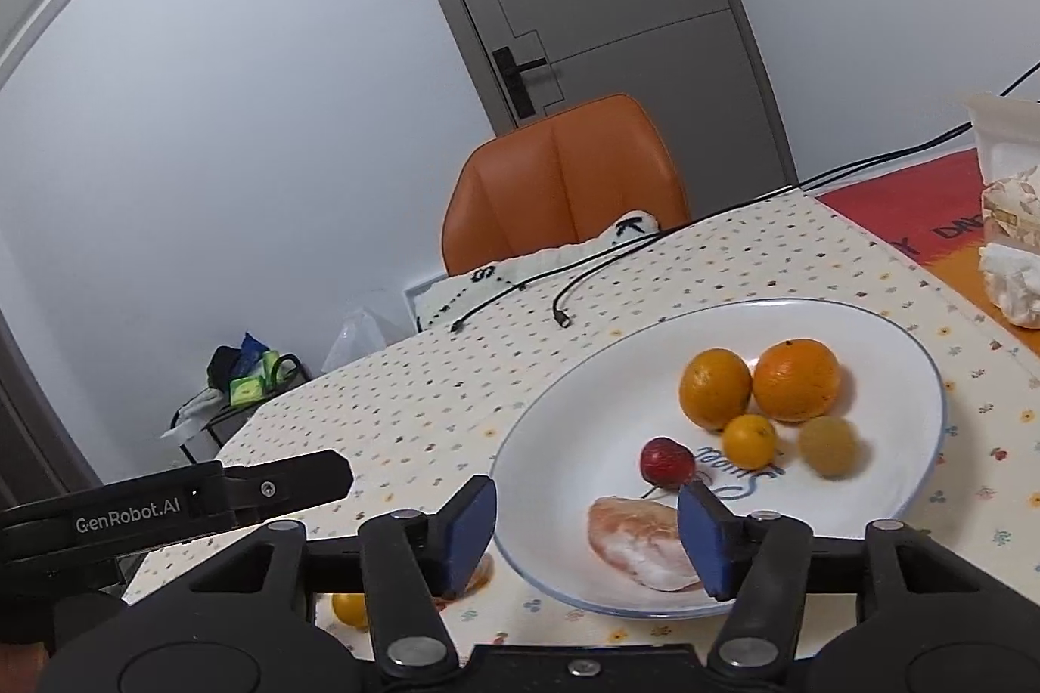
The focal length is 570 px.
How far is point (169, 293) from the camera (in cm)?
178.2
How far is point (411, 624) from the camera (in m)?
0.062
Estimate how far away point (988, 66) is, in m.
0.653
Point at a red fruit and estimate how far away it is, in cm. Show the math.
Position in the image: (666, 463)
Endpoints: (639, 462), (694, 462)
Span in the image = 694 - 639 = 55 px
Actual span ≈ 2.5 cm
Distance = focal length × actual span / span in the image = 570 × 2.5 / 55 = 25.9 cm
